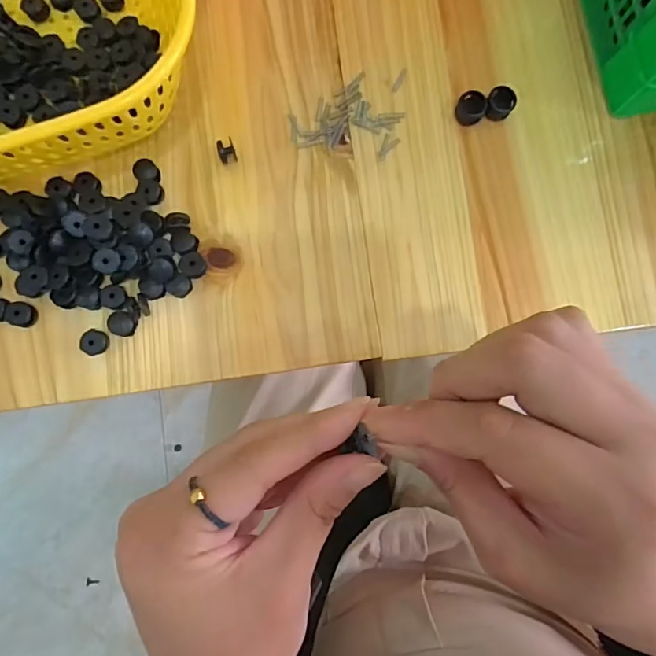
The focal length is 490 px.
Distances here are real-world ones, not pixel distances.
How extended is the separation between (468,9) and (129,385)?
0.303 metres

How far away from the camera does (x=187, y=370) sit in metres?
0.272

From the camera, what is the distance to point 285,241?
281 mm

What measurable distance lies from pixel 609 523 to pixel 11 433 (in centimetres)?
111.1

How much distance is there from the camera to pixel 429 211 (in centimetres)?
28.6

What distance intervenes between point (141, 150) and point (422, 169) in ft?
0.540

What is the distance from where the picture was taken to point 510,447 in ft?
0.444

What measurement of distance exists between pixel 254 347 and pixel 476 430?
160 mm

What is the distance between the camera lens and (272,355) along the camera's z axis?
275 mm

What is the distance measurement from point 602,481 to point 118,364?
0.237 meters

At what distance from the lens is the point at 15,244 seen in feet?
0.836

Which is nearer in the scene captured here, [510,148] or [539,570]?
[539,570]

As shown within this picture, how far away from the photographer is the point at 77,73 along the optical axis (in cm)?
27.3

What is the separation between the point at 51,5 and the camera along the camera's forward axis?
282 millimetres

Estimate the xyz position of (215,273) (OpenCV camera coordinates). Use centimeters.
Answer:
(-6.4, -3.1, 27.7)

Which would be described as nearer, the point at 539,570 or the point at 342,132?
the point at 539,570

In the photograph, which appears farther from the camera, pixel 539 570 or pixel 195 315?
pixel 195 315

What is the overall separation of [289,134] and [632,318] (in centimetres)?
22.6

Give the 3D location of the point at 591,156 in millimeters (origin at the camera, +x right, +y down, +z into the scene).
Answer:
(157, -102, 291)

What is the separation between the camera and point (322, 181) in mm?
286

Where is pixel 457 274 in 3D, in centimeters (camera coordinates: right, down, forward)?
(7.5, -3.1, 28.3)
